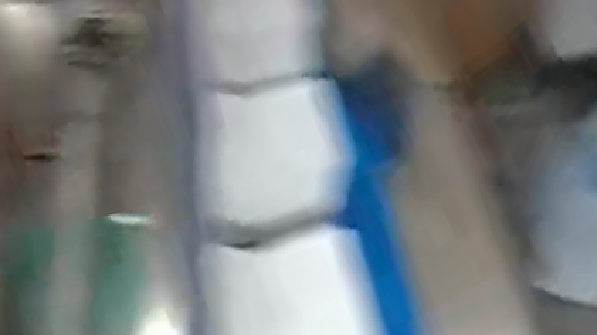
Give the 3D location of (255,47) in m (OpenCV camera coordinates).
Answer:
(-0.058, -0.162, 1.201)

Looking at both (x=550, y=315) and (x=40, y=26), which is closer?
(x=40, y=26)

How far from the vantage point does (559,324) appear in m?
1.45

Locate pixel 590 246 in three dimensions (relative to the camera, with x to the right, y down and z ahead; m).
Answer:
(0.455, 0.122, 1.394)

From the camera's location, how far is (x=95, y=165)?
1.08m

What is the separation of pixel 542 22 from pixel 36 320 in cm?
106.3

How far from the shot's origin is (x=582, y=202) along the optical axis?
1.38 meters

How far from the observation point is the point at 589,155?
136.8 centimetres

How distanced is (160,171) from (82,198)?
0.10 m

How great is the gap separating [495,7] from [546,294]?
1.625 ft

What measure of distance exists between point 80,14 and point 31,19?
0.11 metres

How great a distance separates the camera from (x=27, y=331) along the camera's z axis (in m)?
0.77

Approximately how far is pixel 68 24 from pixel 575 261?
2.764 ft

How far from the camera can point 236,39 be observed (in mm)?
1173

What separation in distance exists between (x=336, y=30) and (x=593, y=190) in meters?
0.48

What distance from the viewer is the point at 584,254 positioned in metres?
1.40

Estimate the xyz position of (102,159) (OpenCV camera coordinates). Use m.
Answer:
(-0.235, -0.009, 1.072)

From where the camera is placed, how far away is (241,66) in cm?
123.7

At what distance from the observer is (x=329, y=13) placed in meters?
1.16
